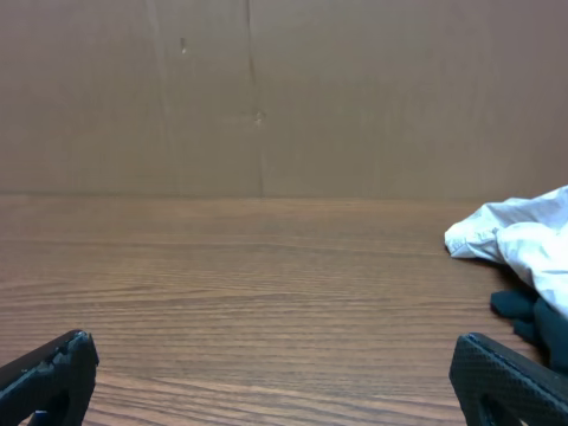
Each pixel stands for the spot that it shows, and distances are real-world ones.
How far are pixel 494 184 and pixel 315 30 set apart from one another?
35.5cm

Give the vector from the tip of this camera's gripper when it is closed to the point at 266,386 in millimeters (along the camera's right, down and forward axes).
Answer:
(-11, 104, 211)

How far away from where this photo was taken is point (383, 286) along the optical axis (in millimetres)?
416

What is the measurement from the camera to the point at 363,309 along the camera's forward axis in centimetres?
38.5

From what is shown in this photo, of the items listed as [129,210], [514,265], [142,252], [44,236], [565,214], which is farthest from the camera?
[129,210]

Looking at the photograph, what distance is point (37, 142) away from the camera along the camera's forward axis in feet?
2.13

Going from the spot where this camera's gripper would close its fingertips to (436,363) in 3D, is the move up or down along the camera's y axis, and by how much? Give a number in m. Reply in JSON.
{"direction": "down", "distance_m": 0.091}

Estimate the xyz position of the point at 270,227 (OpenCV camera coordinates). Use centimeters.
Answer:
(-2.0, 2.1, 55.0)

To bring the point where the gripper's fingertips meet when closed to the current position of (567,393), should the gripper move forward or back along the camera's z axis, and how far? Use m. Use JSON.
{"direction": "back", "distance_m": 0.031}

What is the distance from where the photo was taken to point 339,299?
0.40 metres

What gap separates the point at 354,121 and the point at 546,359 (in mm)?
380

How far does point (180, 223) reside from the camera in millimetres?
572

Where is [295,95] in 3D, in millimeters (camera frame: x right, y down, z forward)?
(16, -175, 569)

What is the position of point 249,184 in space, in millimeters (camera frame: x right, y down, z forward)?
(-58, -48, 640)

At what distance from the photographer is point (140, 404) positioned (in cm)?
29.4

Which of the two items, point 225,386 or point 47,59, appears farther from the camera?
point 47,59

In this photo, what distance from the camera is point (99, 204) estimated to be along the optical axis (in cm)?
64.9

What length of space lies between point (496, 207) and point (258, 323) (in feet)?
1.17

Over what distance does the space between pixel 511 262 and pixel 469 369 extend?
33.6 centimetres

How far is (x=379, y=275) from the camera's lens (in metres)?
0.44

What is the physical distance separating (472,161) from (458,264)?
8.25 inches

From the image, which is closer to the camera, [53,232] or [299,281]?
[299,281]

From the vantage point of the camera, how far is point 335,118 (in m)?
0.58

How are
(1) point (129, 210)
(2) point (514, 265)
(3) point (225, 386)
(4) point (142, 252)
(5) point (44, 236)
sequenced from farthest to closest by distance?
(1) point (129, 210) → (5) point (44, 236) → (4) point (142, 252) → (2) point (514, 265) → (3) point (225, 386)

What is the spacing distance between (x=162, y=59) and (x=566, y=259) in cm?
55.3

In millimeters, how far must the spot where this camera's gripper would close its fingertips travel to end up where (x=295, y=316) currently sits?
292

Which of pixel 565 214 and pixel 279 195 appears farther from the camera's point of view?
pixel 279 195
